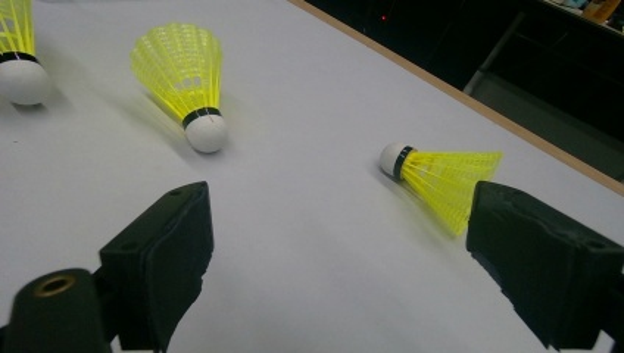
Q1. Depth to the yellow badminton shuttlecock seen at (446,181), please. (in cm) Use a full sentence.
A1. The yellow badminton shuttlecock seen at (446,181) is at a depth of 21.5 centimetres.

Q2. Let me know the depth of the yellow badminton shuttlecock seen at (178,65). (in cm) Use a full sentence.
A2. From the look of it, the yellow badminton shuttlecock seen at (178,65) is 21.0 centimetres from the camera.

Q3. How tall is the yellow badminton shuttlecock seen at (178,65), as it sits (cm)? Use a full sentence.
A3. The yellow badminton shuttlecock seen at (178,65) rises 5.6 centimetres from the work surface.

